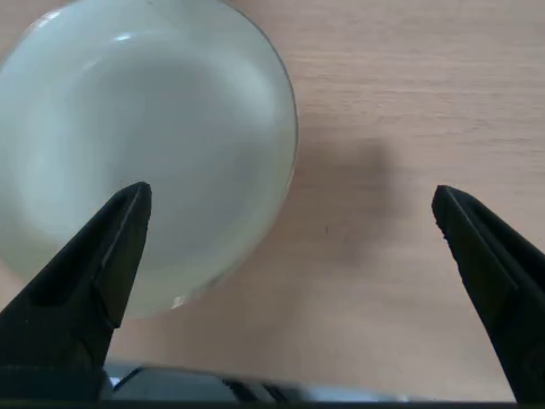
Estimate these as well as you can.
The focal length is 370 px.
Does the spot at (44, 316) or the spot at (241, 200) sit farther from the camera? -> spot at (241, 200)
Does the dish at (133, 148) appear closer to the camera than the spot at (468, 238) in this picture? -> No
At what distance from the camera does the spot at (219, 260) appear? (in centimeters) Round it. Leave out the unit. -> 16
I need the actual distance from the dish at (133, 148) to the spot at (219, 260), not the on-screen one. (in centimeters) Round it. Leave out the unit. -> 8
